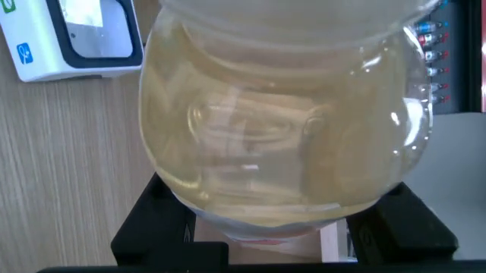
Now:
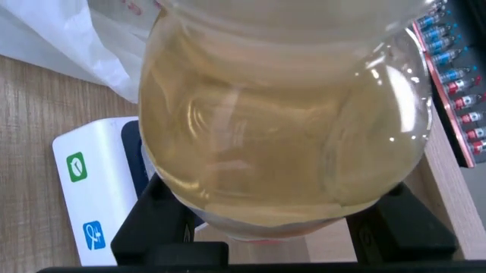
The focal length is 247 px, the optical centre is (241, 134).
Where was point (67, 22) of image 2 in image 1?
out of view
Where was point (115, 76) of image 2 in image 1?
out of view
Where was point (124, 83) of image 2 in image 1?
out of view
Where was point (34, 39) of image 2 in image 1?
out of view
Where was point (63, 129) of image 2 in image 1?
out of view
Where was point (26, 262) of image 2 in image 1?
out of view
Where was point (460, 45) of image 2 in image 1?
out of view
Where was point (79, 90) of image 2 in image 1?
out of view
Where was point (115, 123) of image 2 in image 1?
out of view
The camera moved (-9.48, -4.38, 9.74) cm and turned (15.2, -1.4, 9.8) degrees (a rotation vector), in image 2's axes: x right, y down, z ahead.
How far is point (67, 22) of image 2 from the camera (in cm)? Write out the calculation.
In image 1: out of view, so can't triangulate
Depth by eye ≈ 17.4 cm
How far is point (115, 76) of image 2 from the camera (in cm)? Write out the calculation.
In image 1: out of view, so can't triangulate
Depth by eye ≈ 19.3 cm
